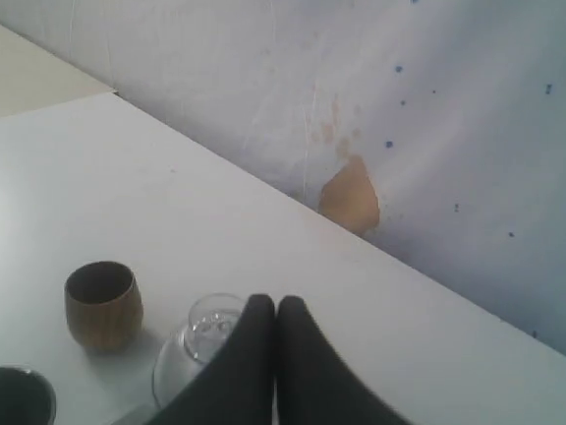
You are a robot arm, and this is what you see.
Width-wise, the brown cup comes in at 72 millimeters.
